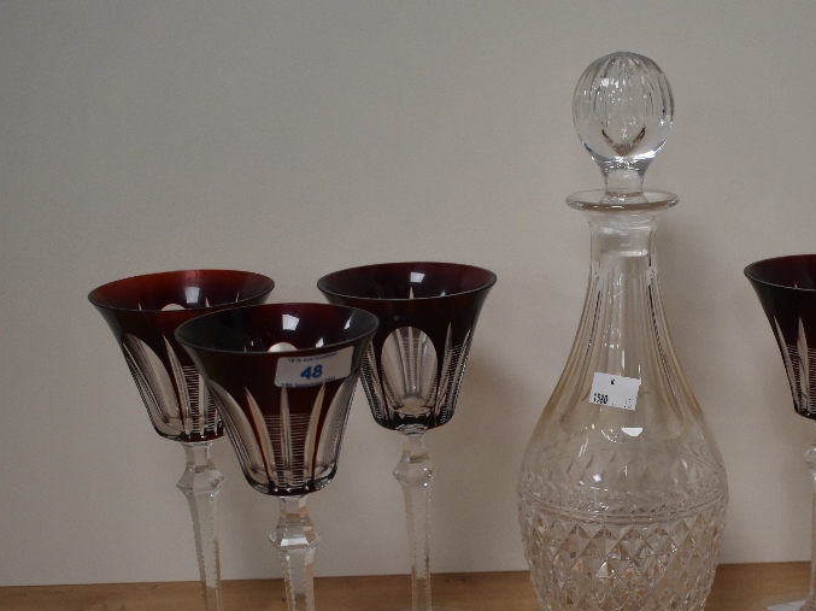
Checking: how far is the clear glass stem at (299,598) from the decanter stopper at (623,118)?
0.281 m
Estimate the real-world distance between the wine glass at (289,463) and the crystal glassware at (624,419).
0.182 m
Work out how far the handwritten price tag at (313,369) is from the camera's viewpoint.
0.720 m
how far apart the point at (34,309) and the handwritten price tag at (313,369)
0.272 m
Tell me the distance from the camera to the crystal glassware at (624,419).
0.840 m
